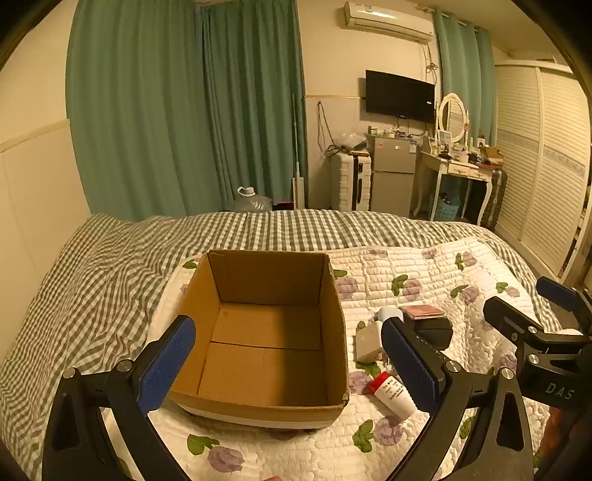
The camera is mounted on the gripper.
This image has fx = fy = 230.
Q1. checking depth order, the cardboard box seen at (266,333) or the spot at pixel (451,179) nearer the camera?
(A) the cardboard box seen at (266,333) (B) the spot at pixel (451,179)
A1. A

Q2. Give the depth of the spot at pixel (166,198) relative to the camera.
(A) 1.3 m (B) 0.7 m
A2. A

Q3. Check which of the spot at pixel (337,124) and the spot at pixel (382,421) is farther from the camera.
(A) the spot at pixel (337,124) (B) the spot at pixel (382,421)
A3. A

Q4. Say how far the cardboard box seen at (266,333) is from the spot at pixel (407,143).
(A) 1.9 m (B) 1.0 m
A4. A

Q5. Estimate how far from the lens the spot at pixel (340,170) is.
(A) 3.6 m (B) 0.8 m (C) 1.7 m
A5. C

